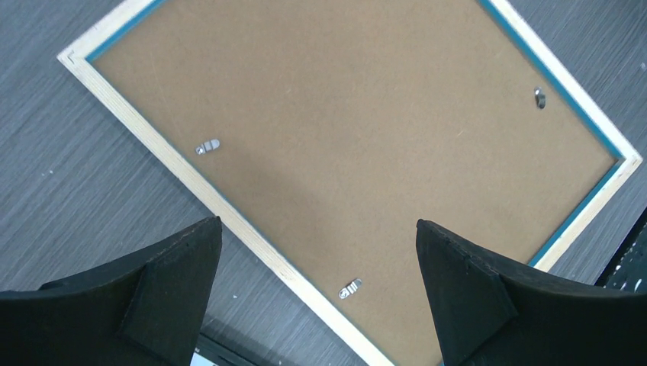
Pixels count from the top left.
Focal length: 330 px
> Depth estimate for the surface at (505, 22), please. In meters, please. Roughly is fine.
About 0.32 meters from the camera.
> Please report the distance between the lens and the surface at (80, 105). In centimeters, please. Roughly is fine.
I'd estimate 28 centimeters.
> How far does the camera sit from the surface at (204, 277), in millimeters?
The depth is 128 millimeters.
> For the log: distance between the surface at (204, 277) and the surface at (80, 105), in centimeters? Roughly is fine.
24 centimeters
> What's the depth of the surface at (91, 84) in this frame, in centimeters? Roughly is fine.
I'd say 27 centimeters.
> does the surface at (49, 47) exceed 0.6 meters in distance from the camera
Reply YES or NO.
NO
